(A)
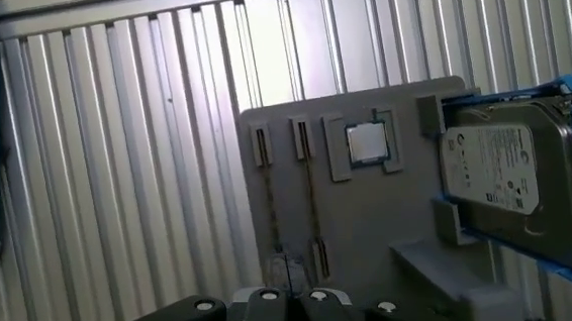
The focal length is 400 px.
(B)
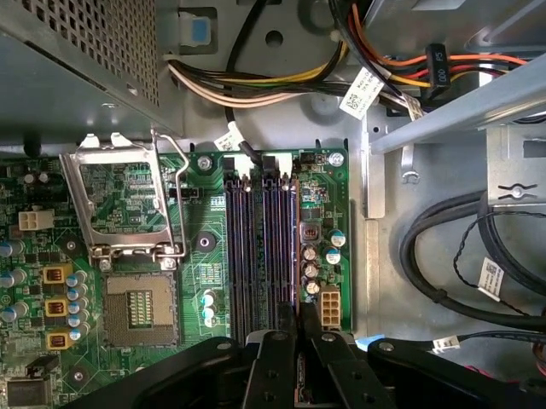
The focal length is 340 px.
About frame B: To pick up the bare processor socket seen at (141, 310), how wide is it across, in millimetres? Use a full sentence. The estimated width of the bare processor socket seen at (141, 310) is 40 millimeters.
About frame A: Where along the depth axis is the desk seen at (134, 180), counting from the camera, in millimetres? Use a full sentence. The desk seen at (134, 180) sits 363 millimeters from the camera.
